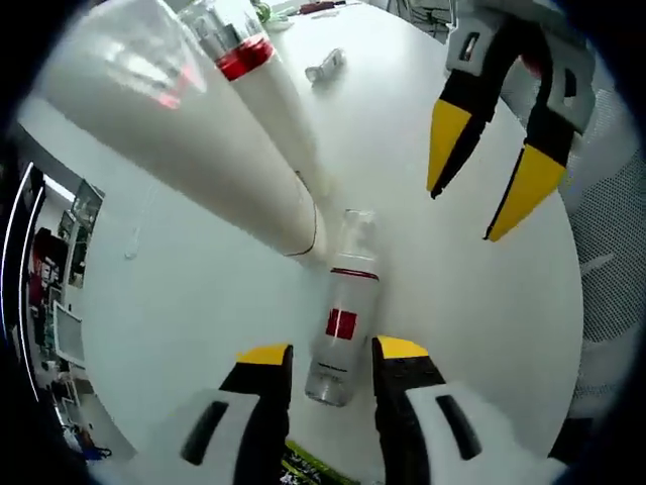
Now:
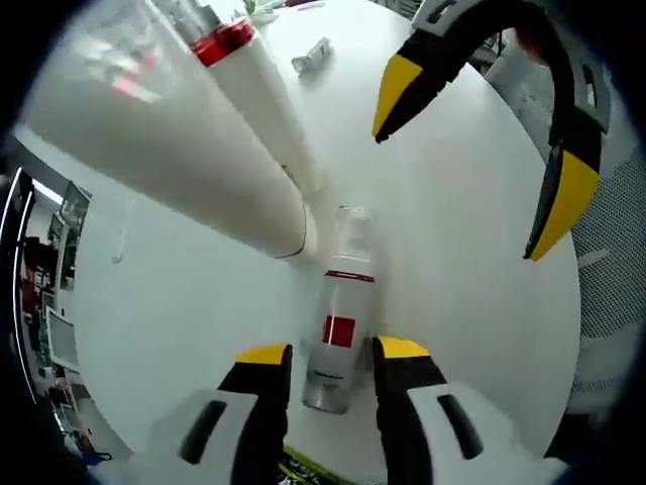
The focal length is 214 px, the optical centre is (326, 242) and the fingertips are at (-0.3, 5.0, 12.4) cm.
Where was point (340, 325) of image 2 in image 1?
[344, 318]
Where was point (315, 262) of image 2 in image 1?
[324, 262]
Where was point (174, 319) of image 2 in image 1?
[182, 316]
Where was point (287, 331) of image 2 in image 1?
[293, 327]
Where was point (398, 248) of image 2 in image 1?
[402, 249]
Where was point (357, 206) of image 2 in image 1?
[365, 210]
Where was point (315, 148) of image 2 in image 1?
[326, 155]
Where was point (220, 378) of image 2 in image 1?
[222, 378]
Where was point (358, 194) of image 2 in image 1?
[366, 199]
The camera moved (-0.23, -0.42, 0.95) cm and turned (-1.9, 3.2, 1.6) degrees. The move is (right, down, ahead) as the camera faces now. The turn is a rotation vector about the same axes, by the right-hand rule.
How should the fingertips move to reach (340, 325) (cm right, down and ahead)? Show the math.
Match in image 1: (344, 318)
Lens distortion: small
Without the rotation = (344, 318) rotated by (1.9, -3.2, -1.6) degrees = (334, 310)
Parallax in y = 310 − 325 = -15 px
Pixels from centre = 310 − 242 = 68 px
Depth = (focal length × move down − pixels from centre × move ahead) ÷ parallax = (214 × (-0.42) − 68 × 0.95) ÷ (-15) = (-89.88 − 64.6) ÷ (-15) = -154.48 ÷ (-15) = 10.3 cm
Right of the camera ≈ 0.7 cm
Down from the camera ≈ 4.2 cm
Offset = (right, down, depth) − fingertips = (0.7, 4.2, 10.3) − (-0.3, 5.0, 12.4) = (1.0, -0.8, -2.1) cm
Between the fingers? yes
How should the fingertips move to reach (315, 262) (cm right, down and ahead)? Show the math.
Match in image 1: (324, 262)
Lens distortion: small
Without the rotation = (324, 262) rotated by (1.9, -3.2, -1.6) degrees = (313, 255)
Parallax in y = 255 − 262 = -7 px, too small to triangulate
Depth ≈ 14.6 cm
Right of the camera = (x − centre x) × depth ÷ focal length = (315 − 326) × 14.6 ÷ 214 = -0.8 cm
Down from the camera = (y − centre y) × depth ÷ focal length = (262 − 242) × 14.6 ÷ 214 = 1.4 cm
Offset = (right, down, depth) − fingertips = (-0.8, 1.4, 14.6) − (-0.3, 5.0, 12.4) = (-0.5, -3.6, 2.2) cm
Between the fingers? no
